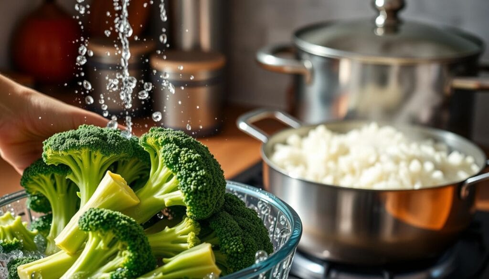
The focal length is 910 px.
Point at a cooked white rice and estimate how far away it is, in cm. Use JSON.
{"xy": [371, 159], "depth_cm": 96.8}
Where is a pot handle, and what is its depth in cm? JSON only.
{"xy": [261, 116], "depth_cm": 111.5}
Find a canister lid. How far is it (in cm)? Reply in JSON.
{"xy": [187, 62], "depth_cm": 131.4}
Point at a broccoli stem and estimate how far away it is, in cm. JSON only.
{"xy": [100, 199], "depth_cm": 61.6}
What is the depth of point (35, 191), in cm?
69.3
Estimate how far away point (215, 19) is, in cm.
152.1
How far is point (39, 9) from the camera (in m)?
1.434
